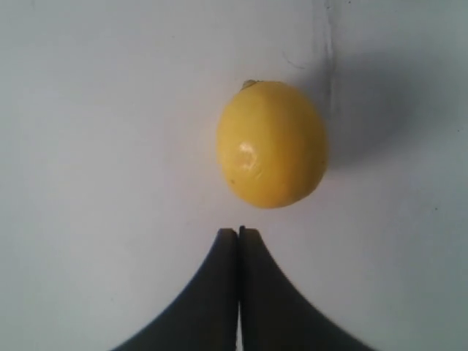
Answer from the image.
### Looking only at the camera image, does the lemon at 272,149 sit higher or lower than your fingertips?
higher

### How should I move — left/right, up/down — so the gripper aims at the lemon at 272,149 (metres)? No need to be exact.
0.02 m to the right; 0.02 m up

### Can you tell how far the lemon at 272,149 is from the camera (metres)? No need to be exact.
approx. 0.16 m

